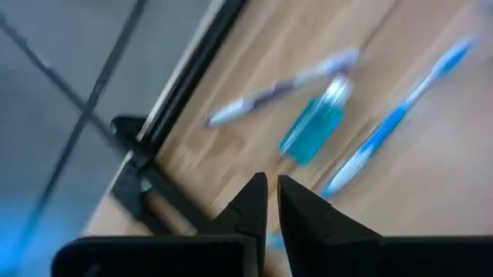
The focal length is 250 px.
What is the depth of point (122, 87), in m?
1.291
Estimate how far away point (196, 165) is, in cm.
31.2
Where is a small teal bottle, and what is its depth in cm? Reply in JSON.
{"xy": [319, 119], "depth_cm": 24.3}
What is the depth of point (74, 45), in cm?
141.3
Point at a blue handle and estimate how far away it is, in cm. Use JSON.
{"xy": [375, 141], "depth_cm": 23.3}
